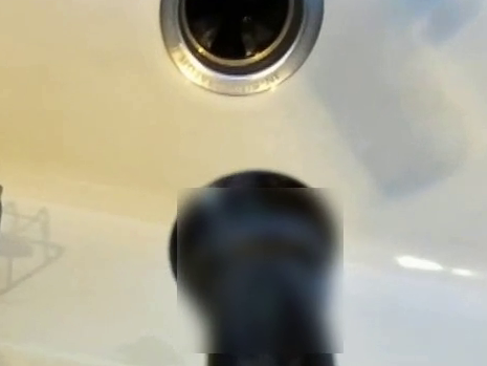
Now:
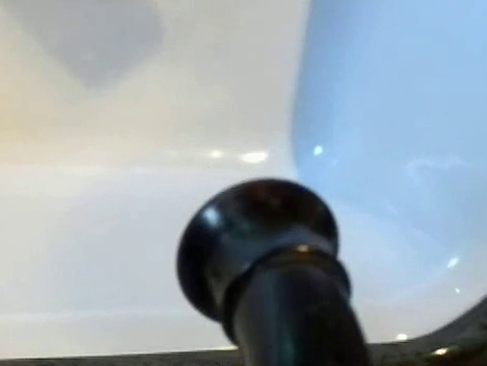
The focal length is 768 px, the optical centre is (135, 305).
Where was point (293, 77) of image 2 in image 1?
out of view
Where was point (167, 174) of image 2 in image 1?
[438, 286]
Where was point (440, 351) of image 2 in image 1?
out of view
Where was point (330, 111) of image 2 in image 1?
out of view
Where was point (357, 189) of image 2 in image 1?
out of view
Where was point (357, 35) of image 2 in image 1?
out of view
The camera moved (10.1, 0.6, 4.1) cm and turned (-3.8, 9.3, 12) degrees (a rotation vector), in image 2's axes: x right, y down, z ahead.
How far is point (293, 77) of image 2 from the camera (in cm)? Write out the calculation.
Same point in image 1: out of view, so can't triangulate
Depth by eye ≈ 57.1 cm
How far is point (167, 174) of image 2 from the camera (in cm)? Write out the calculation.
Same point in image 1: (438, 286)
Lens distortion: small
With the camera's turn undone = (438, 286) rotated by (3.8, -9.3, -12) degrees = (289, 190)
Disparity in x = 289 - 167 = 122 px
Pixels from centre = 289 - 135 = 154 px
Depth = (focal length · move right - pixels from centre · move ahead) / disparity = (768 · 10.1 - 154 · 4.1) / 122 = (7756.8 - 631.4) / 122 = 7125.4 / 122 = 58.4 cm
